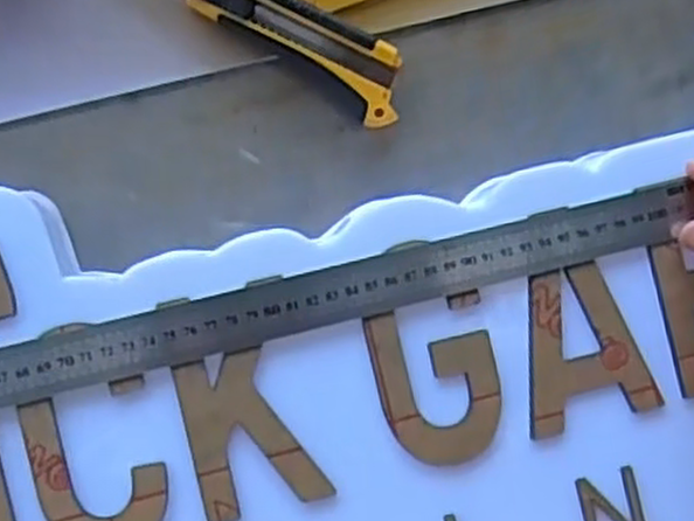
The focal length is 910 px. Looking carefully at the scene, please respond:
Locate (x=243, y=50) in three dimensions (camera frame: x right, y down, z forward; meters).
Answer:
(-0.057, -0.116, 0.502)

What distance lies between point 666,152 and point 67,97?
321 millimetres

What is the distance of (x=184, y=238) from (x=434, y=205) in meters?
0.138

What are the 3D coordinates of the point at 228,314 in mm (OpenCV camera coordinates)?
(-57, 26, 440)

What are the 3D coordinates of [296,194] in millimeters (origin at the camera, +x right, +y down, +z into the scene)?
(-28, -37, 508)

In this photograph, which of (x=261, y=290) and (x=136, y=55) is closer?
(x=261, y=290)

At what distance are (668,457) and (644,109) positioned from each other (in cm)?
20.0

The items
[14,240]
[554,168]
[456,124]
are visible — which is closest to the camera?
[14,240]

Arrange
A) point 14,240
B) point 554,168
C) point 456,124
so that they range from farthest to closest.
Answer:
1. point 456,124
2. point 554,168
3. point 14,240

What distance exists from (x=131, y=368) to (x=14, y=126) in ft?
0.527

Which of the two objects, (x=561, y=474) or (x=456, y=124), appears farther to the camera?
(x=456, y=124)

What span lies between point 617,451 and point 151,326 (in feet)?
0.791

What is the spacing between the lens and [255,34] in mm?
495

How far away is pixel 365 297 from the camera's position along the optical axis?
448mm

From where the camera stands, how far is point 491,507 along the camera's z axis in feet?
1.501

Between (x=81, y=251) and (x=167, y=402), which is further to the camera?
(x=81, y=251)

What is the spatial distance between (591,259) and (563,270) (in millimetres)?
15

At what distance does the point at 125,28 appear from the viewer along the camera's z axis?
495 mm

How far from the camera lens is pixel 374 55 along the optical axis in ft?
1.606

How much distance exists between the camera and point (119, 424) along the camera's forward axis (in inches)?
17.05

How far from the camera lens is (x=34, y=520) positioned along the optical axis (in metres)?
0.428

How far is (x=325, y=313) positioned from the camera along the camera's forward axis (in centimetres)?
44.5

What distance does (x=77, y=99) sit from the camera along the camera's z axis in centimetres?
49.9
